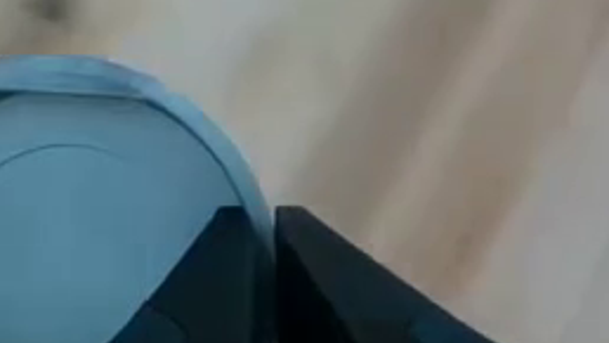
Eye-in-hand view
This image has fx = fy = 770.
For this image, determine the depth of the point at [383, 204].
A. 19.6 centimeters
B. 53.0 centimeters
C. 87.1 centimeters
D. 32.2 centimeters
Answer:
D. 32.2 centimeters
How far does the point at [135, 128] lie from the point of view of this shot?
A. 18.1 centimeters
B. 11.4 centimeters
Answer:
B. 11.4 centimeters
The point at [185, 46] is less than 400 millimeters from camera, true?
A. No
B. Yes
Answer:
B. Yes
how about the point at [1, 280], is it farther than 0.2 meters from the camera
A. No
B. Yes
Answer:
A. No
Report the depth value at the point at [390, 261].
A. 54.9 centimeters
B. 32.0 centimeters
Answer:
B. 32.0 centimeters
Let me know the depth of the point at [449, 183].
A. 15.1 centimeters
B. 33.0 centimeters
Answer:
B. 33.0 centimeters
